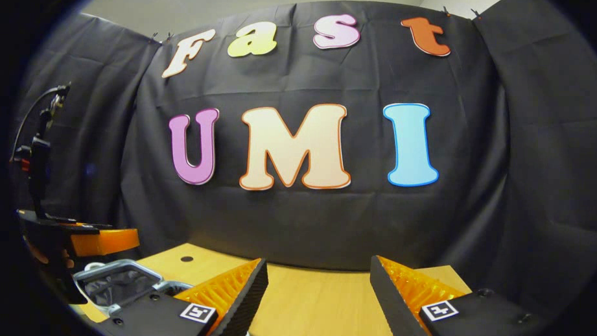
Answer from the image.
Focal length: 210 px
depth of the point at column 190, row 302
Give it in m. 0.076 meters or so.
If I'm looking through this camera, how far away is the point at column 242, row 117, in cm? Approximately 74.5 centimeters.
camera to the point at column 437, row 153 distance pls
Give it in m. Depth: 0.595 meters.
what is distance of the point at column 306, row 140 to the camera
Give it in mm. It's roughly 701 millimeters from the lens.
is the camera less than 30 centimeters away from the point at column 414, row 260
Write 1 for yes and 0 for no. 0
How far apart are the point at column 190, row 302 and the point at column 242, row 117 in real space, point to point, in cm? Roughly 74.6 centimeters.
